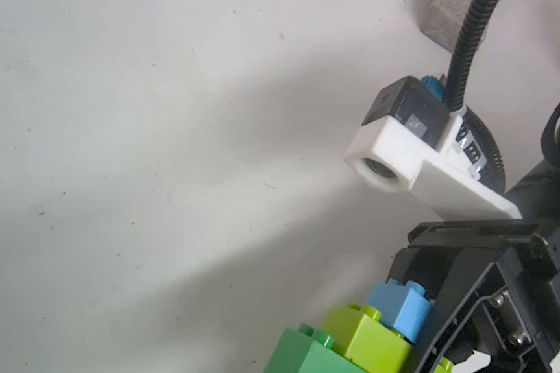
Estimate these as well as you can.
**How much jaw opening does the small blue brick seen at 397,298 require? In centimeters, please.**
2.7

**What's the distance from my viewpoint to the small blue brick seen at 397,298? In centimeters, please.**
20.0

